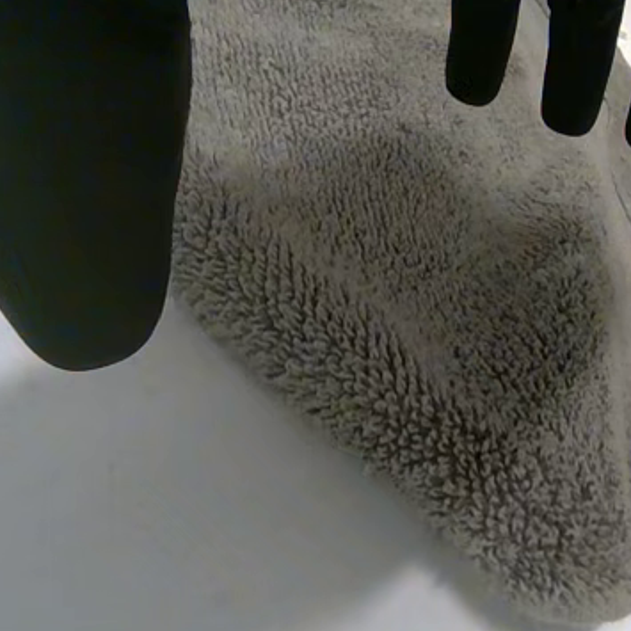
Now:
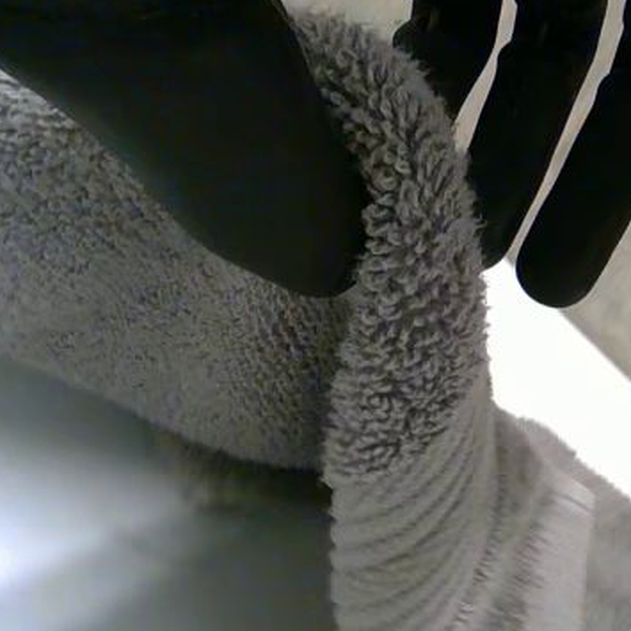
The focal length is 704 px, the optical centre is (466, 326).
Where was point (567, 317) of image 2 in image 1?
out of view
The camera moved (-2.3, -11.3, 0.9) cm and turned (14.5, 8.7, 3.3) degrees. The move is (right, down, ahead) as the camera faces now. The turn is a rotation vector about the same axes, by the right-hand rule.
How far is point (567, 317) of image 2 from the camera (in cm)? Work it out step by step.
In image 1: out of view, so can't triangulate
Depth ≈ 66.8 cm
